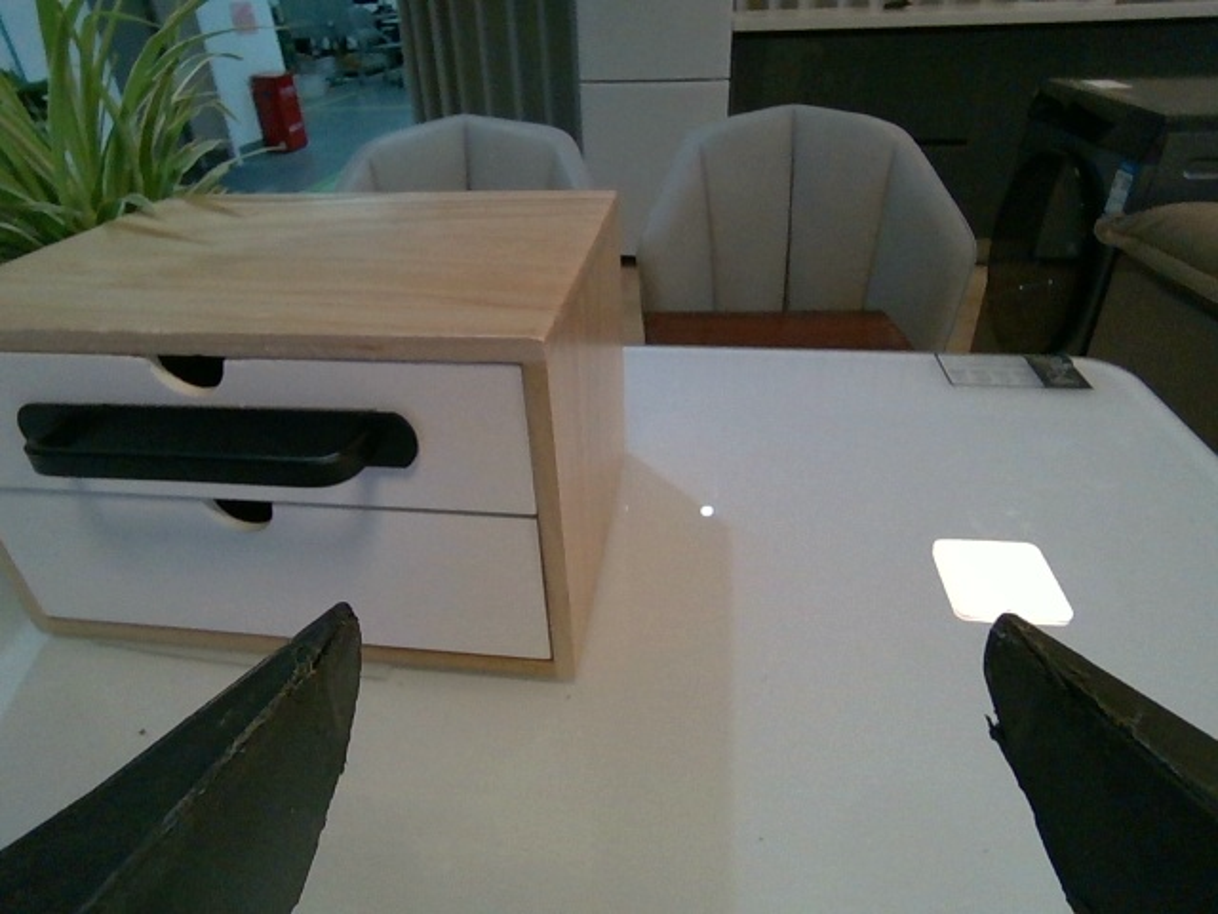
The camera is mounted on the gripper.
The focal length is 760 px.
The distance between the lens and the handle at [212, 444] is 0.343 m.
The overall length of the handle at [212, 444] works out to 0.186 m.
